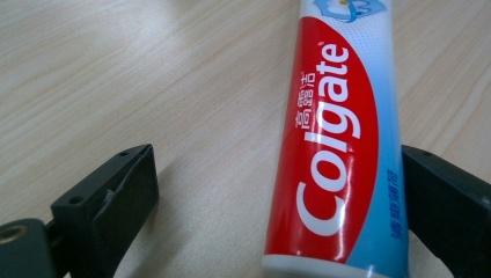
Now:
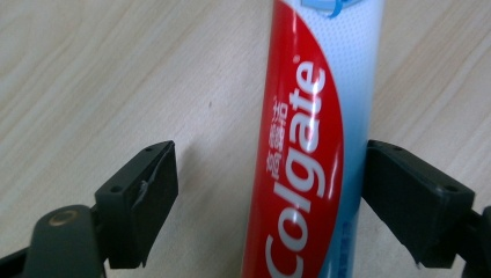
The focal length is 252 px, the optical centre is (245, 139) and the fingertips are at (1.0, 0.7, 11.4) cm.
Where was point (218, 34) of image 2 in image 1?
[250, 52]
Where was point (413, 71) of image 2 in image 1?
[429, 88]
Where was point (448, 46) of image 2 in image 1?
[457, 72]
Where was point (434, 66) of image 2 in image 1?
[448, 86]
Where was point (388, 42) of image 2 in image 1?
[400, 66]
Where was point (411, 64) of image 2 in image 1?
[426, 83]
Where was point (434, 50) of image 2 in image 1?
[444, 74]
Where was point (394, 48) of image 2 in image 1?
[406, 71]
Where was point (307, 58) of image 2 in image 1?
[330, 42]
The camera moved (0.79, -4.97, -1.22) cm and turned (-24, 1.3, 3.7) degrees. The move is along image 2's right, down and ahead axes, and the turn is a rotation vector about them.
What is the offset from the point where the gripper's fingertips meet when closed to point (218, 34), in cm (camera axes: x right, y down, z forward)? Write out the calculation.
Match in image 1: (250, 52)
Lens distortion: small
Corrected for the turn = (250, 52) rotated by (24, -1.3, -3.7) degrees = (233, -96)
Disparity in y = -96 - 34 = -130 px
Pixels from centre = -96 - 139 = -235 px
Depth = (focal length * move down - pixels from centre * move ahead) / disparity = (252 * (-4.97) - (-235) * (-1.22)) / (-130) = (-1252.44 - 286.7) / (-130) = -1539.14 / (-130) = 11.8 cm
Right of the camera = (x - centre x) * depth / focal length = (218 - 245) * 11.8 / 252 = -1.3 cm
Down from the camera = (y - centre y) * depth / focal length = (34 - 139) * 11.8 / 252 = -4.9 cm
From the fingertips = (right, down, depth) - fingertips = (-1.3, -4.9, 11.8) - (1.0, 0.7, 11.4) = (-2.3, -5.6, 0.4) cm
Between the fingers? no
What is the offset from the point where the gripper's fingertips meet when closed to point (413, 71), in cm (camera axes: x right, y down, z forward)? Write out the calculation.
Match in image 1: (429, 88)
Lens distortion: small
Corrected for the turn = (429, 88) rotated by (24, -1.3, -3.7) degrees = (450, -53)
Disparity in y = -53 - 71 = -124 px
Pixels from centre = -53 - 139 = -192 px
Depth = (focal length * move down - pixels from centre * move ahead) / disparity = (252 * (-4.97) - (-192) * (-1.22)) / (-124) = (-1252.44 - 234.24) / (-124) = -1486.68 / (-124) = 12.0 cm
Right of the camera = (x - centre x) * depth / focal length = (413 - 245) * 12.0 / 252 = 8.0 cm
Down from the camera = (y - centre y) * depth / focal length = (71 - 139) * 12.0 / 252 = -3.2 cm
From the fingertips = (right, down, depth) - fingertips = (8.0, -3.2, 12.0) - (1.0, 0.7, 11.4) = (7.0, -3.9, 0.6) cm
Between the fingers? no
